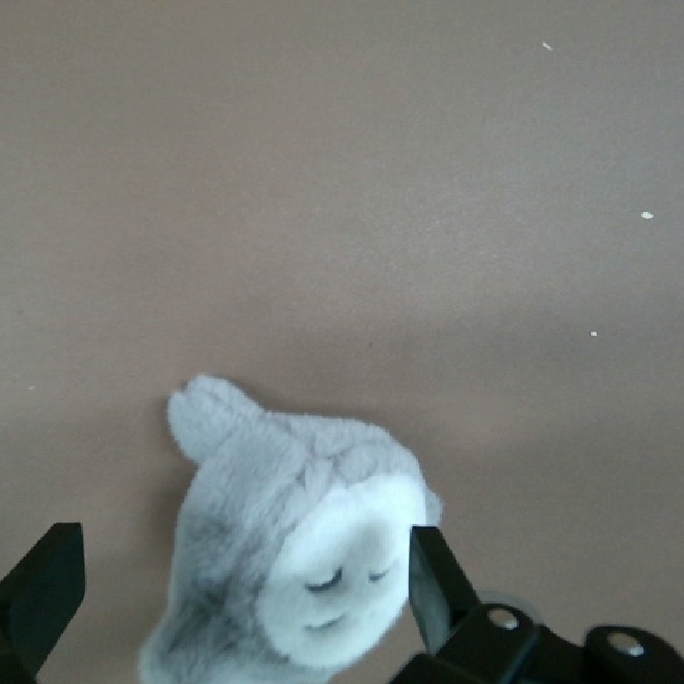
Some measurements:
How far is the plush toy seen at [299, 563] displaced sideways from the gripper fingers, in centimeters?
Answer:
1.5 cm to the right.
